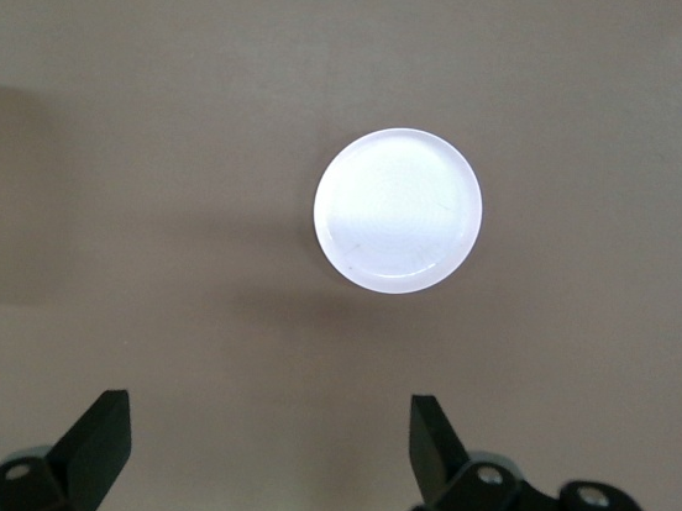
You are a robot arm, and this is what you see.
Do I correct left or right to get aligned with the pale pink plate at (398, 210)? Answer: right
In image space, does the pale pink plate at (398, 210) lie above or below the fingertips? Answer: above
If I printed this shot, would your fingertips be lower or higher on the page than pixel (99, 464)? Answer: higher
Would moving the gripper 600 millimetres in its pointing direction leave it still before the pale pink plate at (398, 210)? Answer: nope
